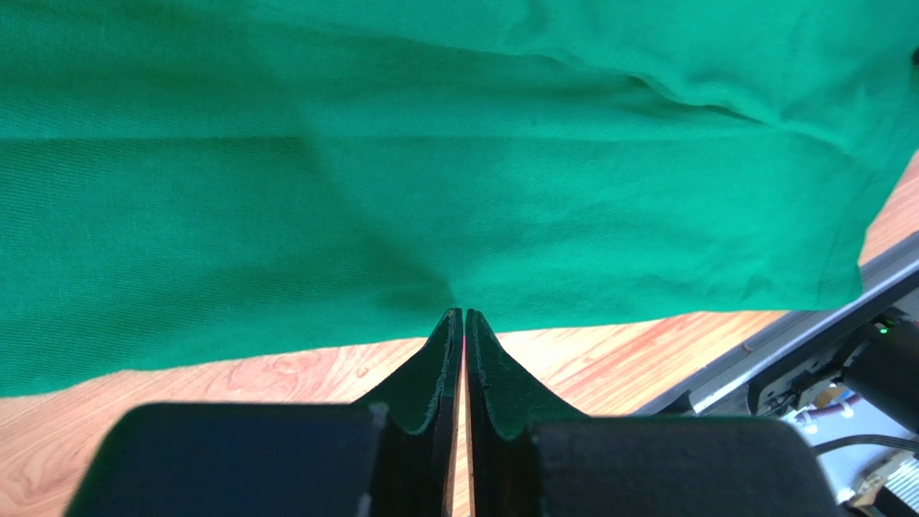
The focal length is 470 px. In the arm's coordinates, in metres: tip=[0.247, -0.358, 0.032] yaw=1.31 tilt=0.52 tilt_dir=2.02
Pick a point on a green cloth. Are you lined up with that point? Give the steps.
Green cloth: at (304, 171)
Going straight down, the gripper lands at: (443, 292)
Offset right in the image: about -0.039 m
Offset up in the image: about 0.048 m
Image right, in the arm's axes = (cos(yaw), sin(yaw)) = (cos(1.31), sin(1.31)) = (0.258, 0.966)
Image up, in the arm's axes = (-sin(yaw), cos(yaw)) = (-0.966, 0.258)
Move = offset right * image right + offset up * image up = -0.039 * (0.258, 0.966) + 0.048 * (-0.966, 0.258) = (-0.056, -0.025) m
Target = tip + move = (0.247, -0.358) + (-0.056, -0.025) = (0.191, -0.383) m
Length of the move = sqrt((-0.056)^2 + (-0.025)^2) = 0.061 m
Lined up (within 0.02 m)? 0.061 >= 0.02, so no
